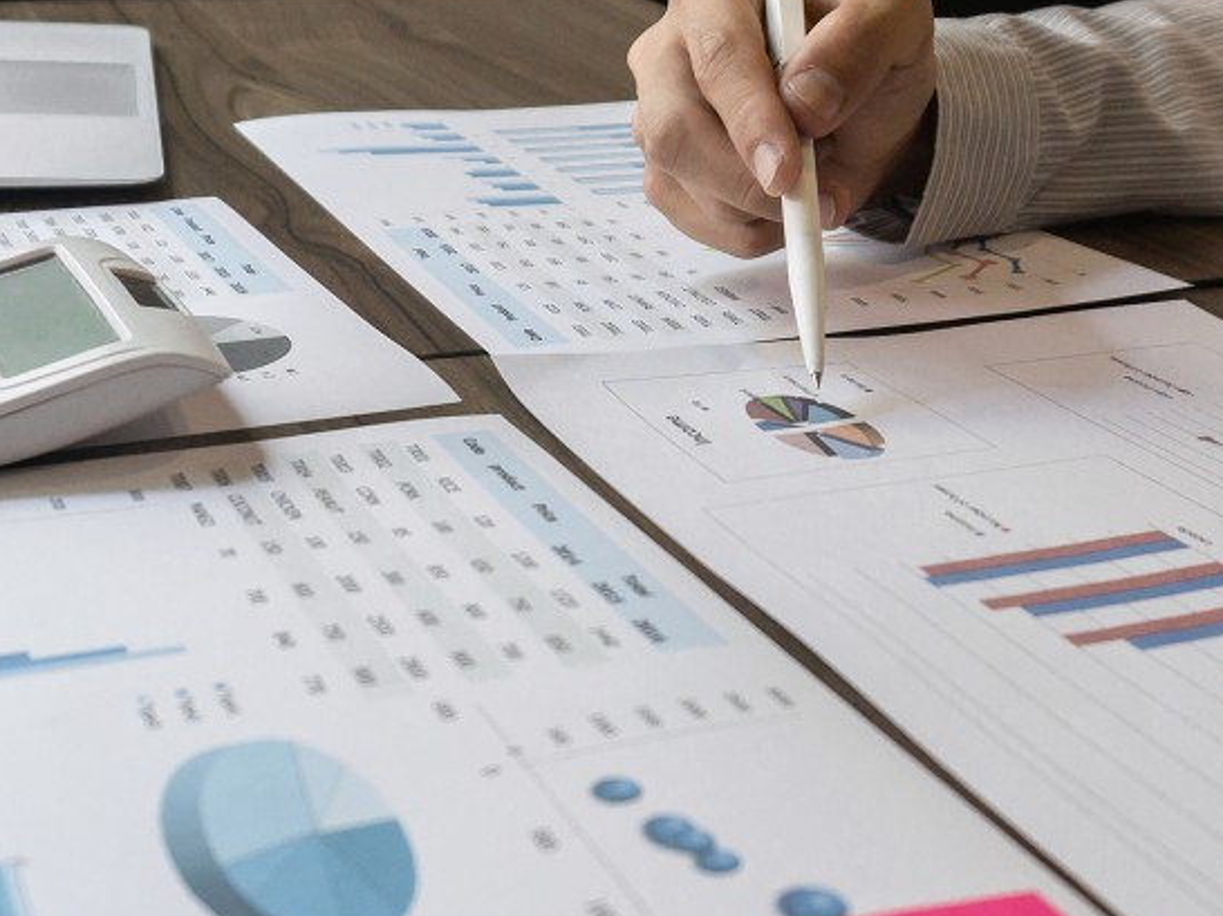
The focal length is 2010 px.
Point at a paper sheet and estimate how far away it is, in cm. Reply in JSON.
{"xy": [612, 249], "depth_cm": 62.5}
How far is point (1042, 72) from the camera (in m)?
0.652
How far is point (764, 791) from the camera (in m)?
0.362
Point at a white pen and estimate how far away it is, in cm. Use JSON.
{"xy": [805, 193], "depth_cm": 56.2}
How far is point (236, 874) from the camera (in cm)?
33.7
